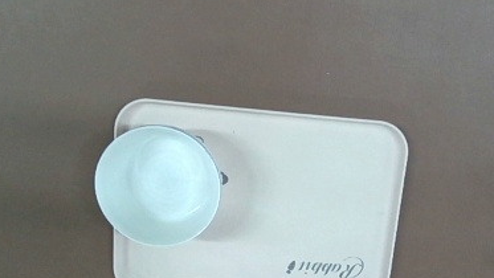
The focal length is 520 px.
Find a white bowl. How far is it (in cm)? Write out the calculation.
Position in the image: (158, 178)
Opposite edges: (96, 185), (220, 185)
Size in pixels = 220 - 96 = 124 px
Physical size ~ 11.8 cm
Distance = focal length * physical size / size in pixels = 520 * 11.8 / 124 = 49.5 cm
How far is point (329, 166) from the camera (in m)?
0.554
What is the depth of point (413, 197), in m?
0.571
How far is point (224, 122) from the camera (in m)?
0.537
